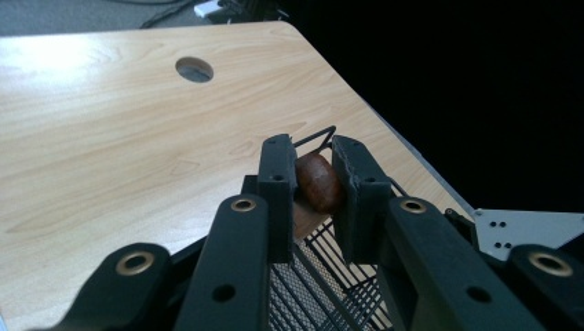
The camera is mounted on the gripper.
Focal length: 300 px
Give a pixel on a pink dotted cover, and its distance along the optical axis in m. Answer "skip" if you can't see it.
skip
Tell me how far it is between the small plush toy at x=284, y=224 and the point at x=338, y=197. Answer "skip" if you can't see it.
skip
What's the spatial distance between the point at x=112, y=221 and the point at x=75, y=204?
0.033 meters
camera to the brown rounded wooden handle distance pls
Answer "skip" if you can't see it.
0.097 meters
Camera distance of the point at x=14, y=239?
0.220 meters
